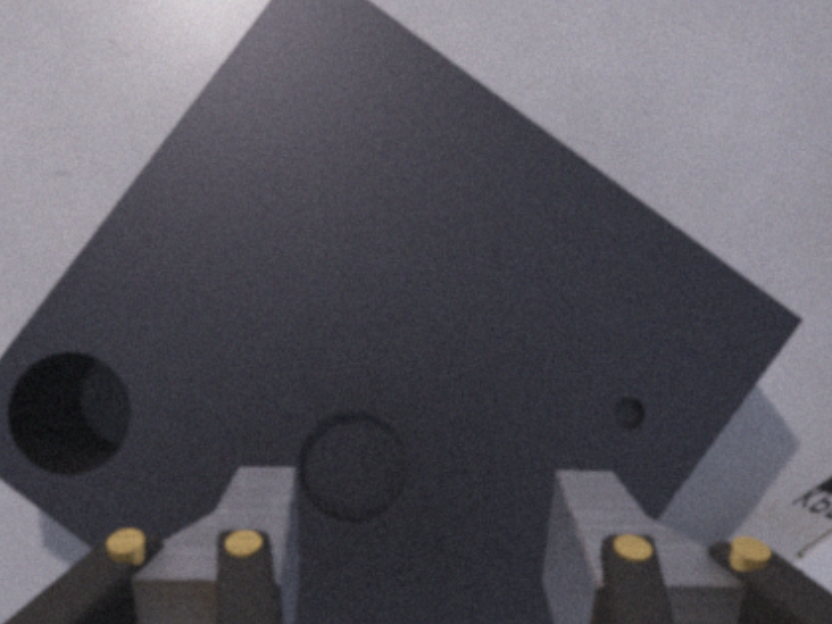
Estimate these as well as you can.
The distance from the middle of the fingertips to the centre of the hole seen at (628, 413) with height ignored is 5.3 cm.
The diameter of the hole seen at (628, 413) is 0.7 cm.
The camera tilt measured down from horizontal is 86 degrees.
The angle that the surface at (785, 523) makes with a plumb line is 0 degrees.
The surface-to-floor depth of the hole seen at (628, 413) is 0.4 cm.
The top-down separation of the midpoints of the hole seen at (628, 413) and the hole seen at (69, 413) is 12.8 cm.
